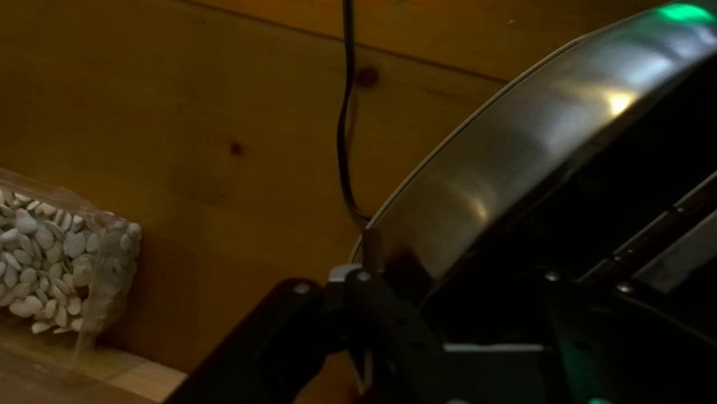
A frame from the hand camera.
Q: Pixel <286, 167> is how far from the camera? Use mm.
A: 335
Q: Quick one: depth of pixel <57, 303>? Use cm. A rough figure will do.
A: 34
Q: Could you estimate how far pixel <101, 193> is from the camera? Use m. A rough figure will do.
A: 0.36
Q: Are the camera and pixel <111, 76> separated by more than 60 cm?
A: nope
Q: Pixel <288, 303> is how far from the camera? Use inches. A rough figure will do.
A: 4
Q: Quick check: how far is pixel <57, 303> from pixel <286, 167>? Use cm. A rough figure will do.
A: 22
